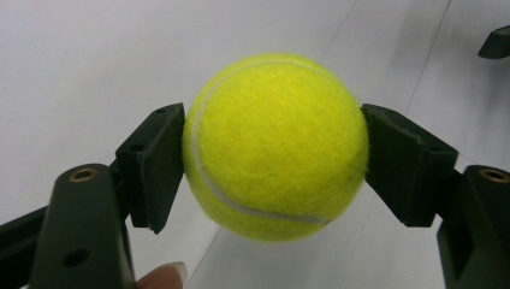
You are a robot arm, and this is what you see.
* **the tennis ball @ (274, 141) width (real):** 7 centimetres
